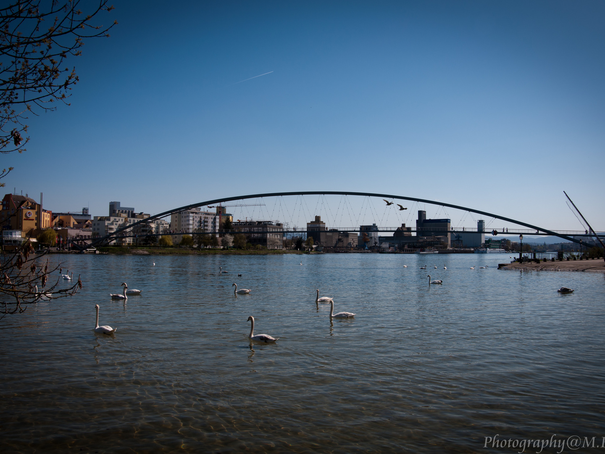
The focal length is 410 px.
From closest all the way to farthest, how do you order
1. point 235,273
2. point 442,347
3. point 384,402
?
point 384,402 → point 442,347 → point 235,273

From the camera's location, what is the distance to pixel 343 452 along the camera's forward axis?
5904 millimetres

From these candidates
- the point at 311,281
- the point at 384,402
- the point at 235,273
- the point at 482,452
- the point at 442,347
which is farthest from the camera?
the point at 235,273

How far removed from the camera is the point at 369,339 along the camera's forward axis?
12.7 m

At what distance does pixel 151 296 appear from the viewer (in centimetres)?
2299

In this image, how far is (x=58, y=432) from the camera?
6323 mm

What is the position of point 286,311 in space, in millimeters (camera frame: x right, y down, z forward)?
(-721, 3760, 18121)

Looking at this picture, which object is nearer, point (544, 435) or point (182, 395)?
point (544, 435)

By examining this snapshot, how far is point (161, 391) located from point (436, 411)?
5205 mm

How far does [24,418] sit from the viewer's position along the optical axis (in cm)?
680

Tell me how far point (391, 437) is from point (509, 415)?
2.36m

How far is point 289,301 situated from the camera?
21934 millimetres

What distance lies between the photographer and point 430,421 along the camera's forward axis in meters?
6.86

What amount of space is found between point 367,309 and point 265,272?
103ft

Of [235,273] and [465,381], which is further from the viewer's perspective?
[235,273]

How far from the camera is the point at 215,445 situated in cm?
606

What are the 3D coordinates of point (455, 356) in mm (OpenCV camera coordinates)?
(4036, 3417, 10814)

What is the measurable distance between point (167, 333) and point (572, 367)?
445 inches

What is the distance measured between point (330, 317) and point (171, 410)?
964 centimetres

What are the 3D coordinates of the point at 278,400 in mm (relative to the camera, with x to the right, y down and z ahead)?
(-455, 3261, 7662)

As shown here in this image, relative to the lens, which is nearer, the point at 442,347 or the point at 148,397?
the point at 148,397

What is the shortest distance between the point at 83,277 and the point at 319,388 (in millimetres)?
32785

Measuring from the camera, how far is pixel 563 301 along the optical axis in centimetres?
2276
